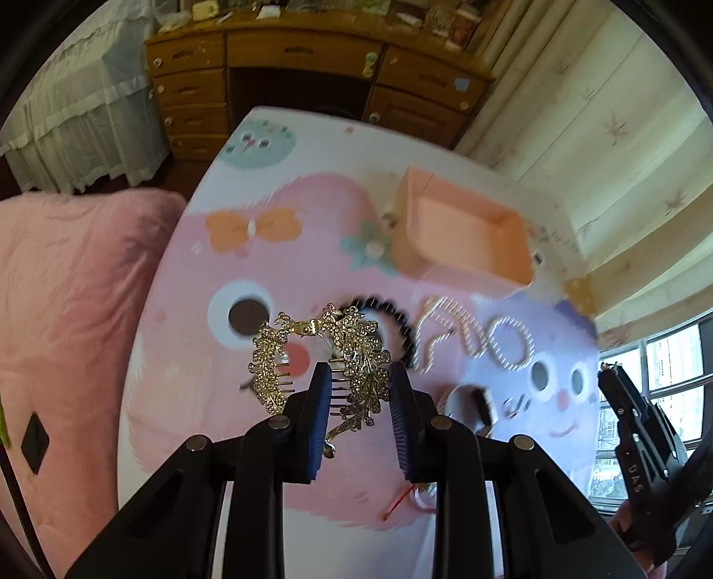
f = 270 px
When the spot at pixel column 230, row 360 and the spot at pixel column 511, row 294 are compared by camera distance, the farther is the spot at pixel column 511, row 294.
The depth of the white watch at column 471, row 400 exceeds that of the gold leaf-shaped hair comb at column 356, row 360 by 5.9in.
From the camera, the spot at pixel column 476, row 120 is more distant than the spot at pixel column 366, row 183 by 12.8in.
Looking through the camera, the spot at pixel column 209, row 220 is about 11.0in away.
